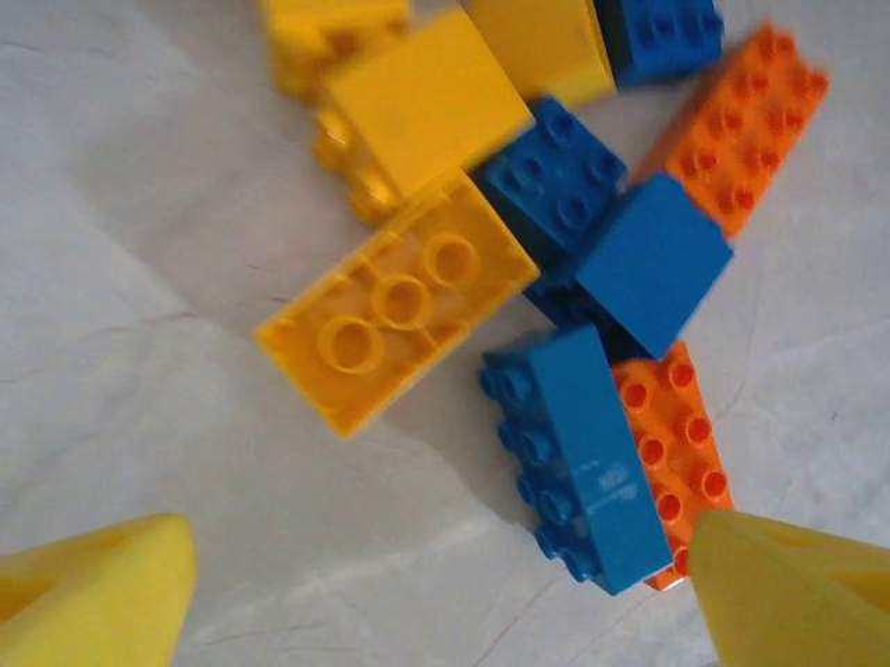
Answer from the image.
Does a rightward nudge carry the blue brick @ (641,277) away from the centre or toward the centre of the image?
=> away from the centre
If the arm picks up the yellow brick @ (397,306) and sets it down on the blue lego @ (563,427), is its sideways motion in the image leftward?
=> no
Always grabbing the rightmost remaining item in view, which of the yellow brick @ (397,306) or the blue brick @ (641,277) gets picked second?
=> the yellow brick
